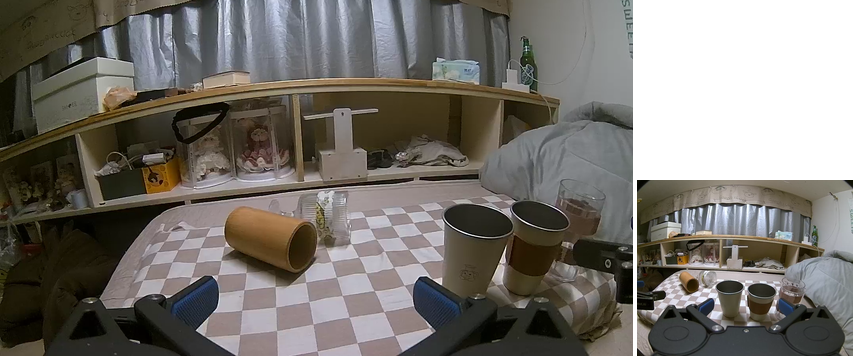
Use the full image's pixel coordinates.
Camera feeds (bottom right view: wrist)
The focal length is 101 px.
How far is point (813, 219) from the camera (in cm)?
92.8
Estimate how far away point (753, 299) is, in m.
0.259
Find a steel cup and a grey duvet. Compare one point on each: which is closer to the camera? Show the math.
Steel cup: pixel (729, 298), depth: about 26.0 cm
Grey duvet: pixel (826, 283), depth: about 41.6 cm
Depths: 26.0 < 41.6
Closer to the camera: steel cup
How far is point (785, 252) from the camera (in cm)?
108.2
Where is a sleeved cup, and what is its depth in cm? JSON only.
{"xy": [761, 301], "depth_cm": 25.3}
